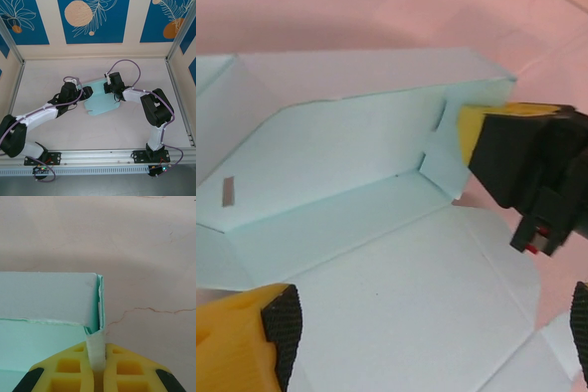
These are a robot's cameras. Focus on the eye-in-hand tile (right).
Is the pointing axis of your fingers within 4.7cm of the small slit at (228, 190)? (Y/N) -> N
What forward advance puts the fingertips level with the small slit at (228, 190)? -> The gripper's remaining advance to be level with the small slit at (228, 190) is 3.8in.
